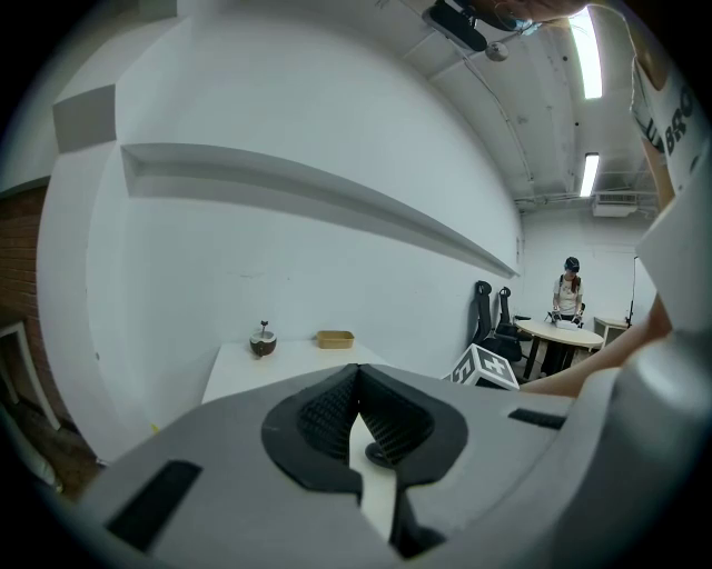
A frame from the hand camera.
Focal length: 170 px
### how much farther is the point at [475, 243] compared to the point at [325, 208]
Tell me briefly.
Around 59.0 cm deeper.

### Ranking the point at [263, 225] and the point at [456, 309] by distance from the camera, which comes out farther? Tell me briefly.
The farther one is the point at [456, 309].

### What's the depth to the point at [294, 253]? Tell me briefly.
About 70.7 cm.

